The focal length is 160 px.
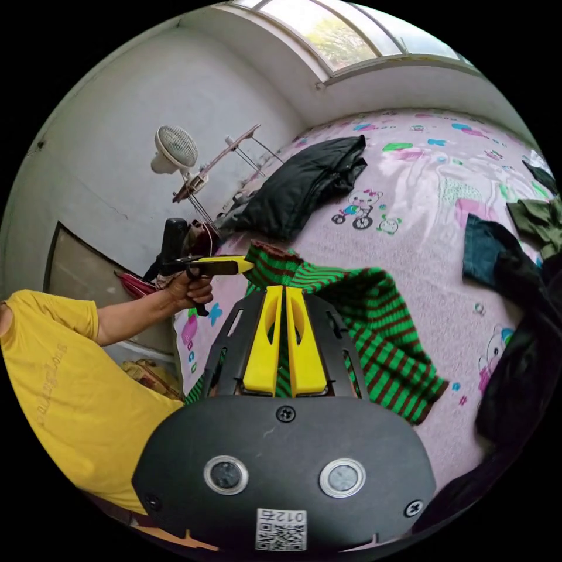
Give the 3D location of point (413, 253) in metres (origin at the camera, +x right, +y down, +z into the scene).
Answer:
(0.248, -0.062, 0.248)

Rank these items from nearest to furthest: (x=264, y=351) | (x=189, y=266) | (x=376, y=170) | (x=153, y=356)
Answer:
(x=264, y=351), (x=189, y=266), (x=376, y=170), (x=153, y=356)

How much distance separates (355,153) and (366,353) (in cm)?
67.4

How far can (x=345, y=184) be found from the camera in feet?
1.409

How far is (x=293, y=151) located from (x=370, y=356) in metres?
1.466

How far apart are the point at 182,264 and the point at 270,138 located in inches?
65.33

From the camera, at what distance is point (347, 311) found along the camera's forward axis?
26.3 cm

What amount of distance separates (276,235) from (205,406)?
0.452 meters

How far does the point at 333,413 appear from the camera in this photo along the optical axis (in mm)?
43

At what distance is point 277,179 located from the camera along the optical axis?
0.543 metres

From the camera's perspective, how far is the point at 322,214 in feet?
1.500

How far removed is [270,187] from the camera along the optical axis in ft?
1.754

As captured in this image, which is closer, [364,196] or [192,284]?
[192,284]

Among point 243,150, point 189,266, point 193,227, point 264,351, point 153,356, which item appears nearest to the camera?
point 264,351

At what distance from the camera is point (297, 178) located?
0.471 meters

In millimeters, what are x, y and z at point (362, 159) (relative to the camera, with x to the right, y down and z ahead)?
(286, -455, 444)

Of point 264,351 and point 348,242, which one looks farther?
point 348,242

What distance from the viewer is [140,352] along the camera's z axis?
4.527ft

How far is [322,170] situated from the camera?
0.449 meters

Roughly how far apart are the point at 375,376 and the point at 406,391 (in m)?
0.050

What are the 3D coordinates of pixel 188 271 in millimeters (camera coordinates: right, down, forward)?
(-165, -27, 261)

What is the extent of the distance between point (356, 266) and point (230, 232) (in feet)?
2.262

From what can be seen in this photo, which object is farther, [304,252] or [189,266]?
[304,252]
